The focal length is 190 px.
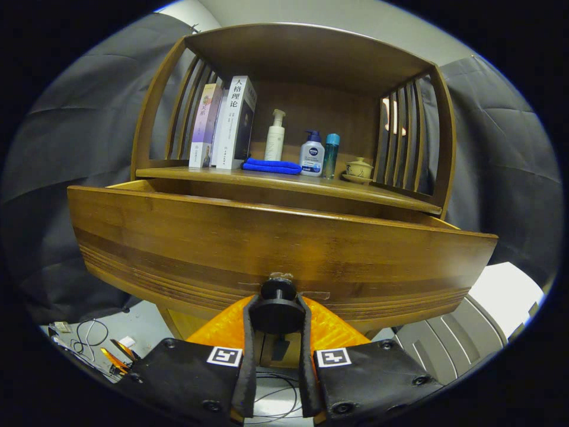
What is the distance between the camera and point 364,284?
0.463 ft

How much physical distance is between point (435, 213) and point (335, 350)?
31.2cm

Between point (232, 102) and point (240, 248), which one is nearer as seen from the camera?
point (240, 248)

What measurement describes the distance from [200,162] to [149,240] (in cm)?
29.0

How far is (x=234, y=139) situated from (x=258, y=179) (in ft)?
0.58

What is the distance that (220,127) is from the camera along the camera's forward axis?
0.38 metres

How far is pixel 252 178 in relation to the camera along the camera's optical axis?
0.26 metres

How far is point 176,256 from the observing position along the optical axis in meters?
0.14

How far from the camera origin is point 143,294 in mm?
150

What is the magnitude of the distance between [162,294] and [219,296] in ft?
0.21

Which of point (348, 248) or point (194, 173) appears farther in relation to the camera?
point (194, 173)

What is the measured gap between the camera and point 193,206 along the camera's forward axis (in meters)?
0.13

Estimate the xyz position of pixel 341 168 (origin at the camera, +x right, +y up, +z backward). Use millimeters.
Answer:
(177, 162, -578)

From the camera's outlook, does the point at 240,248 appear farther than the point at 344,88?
No

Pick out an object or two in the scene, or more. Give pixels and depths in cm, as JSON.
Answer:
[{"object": "bench", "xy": [290, 181], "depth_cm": 26.6}]

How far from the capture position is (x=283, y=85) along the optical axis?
1.648ft

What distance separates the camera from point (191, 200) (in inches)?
4.94

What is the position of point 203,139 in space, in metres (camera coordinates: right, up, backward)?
(-0.171, 0.182, -0.360)
